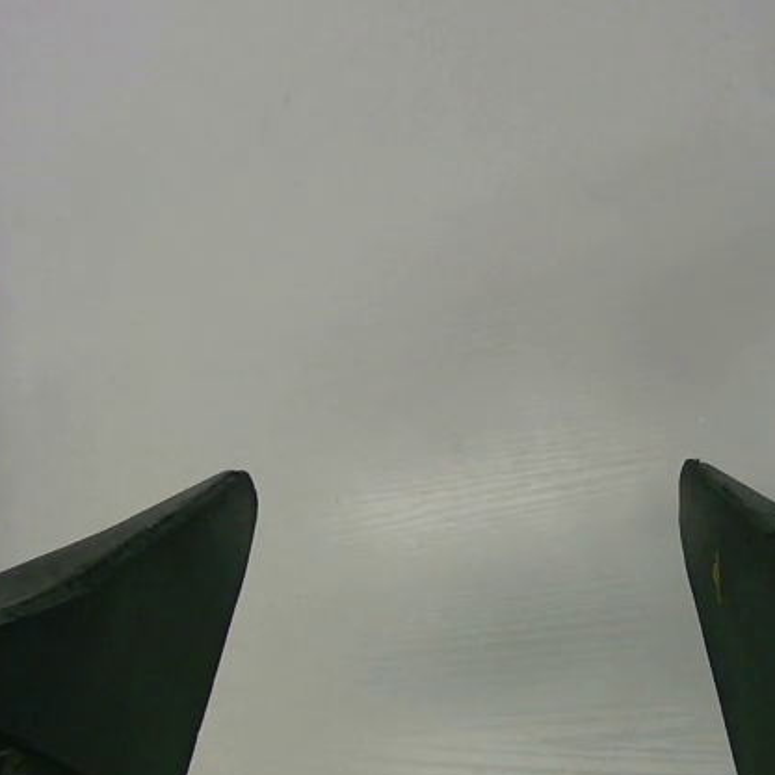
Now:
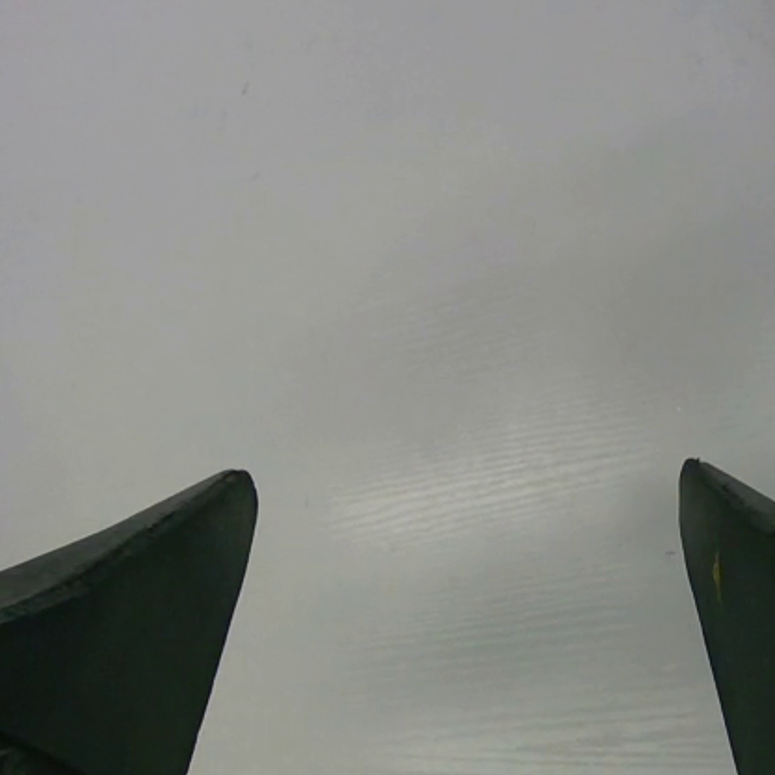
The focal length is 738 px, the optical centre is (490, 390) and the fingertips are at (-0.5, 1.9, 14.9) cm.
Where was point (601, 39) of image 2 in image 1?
[628, 61]
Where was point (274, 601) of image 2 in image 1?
[298, 596]
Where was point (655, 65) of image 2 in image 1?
[681, 88]
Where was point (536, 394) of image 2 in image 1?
[561, 401]
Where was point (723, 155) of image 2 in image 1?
[746, 176]
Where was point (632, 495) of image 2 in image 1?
[656, 500]
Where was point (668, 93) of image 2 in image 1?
[693, 115]
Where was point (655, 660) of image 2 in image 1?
[671, 660]
